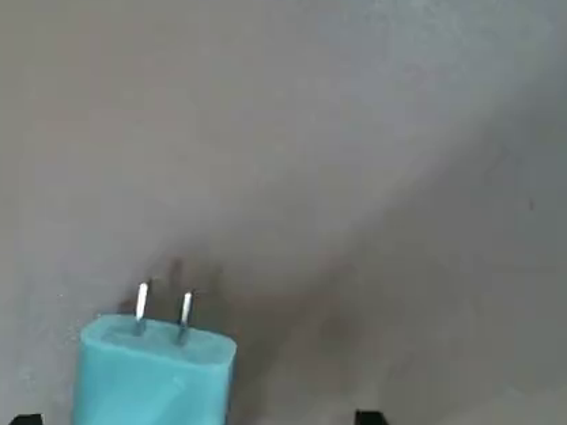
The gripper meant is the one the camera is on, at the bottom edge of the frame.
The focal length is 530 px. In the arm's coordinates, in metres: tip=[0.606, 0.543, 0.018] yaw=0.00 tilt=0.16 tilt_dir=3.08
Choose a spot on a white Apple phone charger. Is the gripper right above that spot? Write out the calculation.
White Apple phone charger: at (152, 413)
Going straight down, the gripper lands at: (204, 415)
Error right in the picture: about -0.009 m
Error up in the picture: about 0.008 m
Picture right, in the arm's axes = (cos(yaw), sin(yaw)) = (cos(0.00), sin(0.00)) = (1.000, 0.000)
Picture up, in the arm's axes = (-sin(yaw), cos(yaw)) = (0.000, 1.000)
Move = error right * picture right + error up * picture up = -0.009 * (1.000, 0.000) + 0.008 * (0.000, 1.000) = (-0.009, 0.008) m
Target = tip + move = (0.606, 0.543) + (-0.009, 0.008) = (0.597, 0.551) m
Distance to move = sqrt((-0.009)^2 + 0.008^2) = 0.012 m
Lined up (within 0.02 m)? 0.012 < 0.02, so yes
